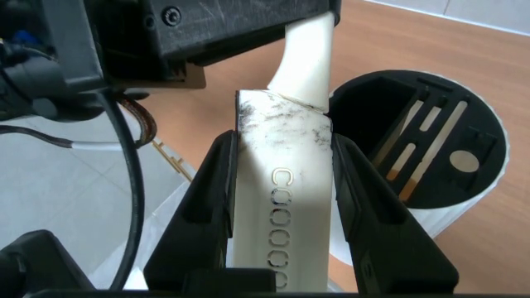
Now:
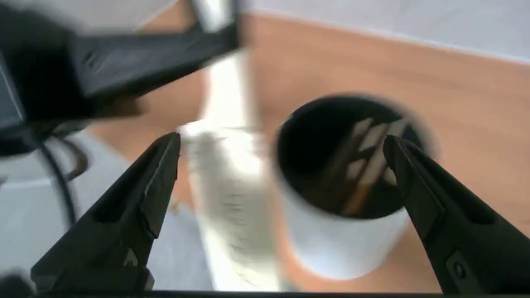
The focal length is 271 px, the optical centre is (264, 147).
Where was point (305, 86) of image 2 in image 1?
[349, 59]
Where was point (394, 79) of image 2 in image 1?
[452, 59]
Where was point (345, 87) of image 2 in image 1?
[395, 63]
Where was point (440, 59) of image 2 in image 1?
[511, 38]
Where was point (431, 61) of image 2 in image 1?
[499, 41]
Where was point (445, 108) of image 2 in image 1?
[511, 94]
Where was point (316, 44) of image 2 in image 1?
[365, 15]
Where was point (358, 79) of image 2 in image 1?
[411, 56]
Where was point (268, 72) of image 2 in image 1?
hidden
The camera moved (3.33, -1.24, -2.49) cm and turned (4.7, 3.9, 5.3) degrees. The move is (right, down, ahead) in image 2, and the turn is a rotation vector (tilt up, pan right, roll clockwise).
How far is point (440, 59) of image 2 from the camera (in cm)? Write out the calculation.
Same point in image 1: (511, 38)
Lens distortion: small
Corrected for the turn = (511, 38) rotated by (-4.7, -3.9, -5.3) degrees = (463, 49)
Disparity in x = 463 - 440 = 23 px
Pixels from centre = 463 - 264 = 199 px
Depth = (focal length · move right - pixels from centre · move ahead) / disparity = (271 · 3.33 - 199 · (-2.49)) / 23 = (902.43 - (-495.51)) / 23 = 1397.94 / 23 = 60.8 cm
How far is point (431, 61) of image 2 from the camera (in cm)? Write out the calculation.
Same point in image 1: (499, 41)
Lens distortion: small
Corrected for the turn = (499, 41) rotated by (-4.7, -3.9, -5.3) degrees = (454, 52)
Disparity in x = 454 - 431 = 23 px
Pixels from centre = 454 - 264 = 190 px
Depth = (focal length · move right - pixels from centre · move ahead) / disparity = (271 · 3.33 - 190 · (-2.49)) / 23 = (902.43 - (-473.1)) / 23 = 1375.53 / 23 = 59.8 cm
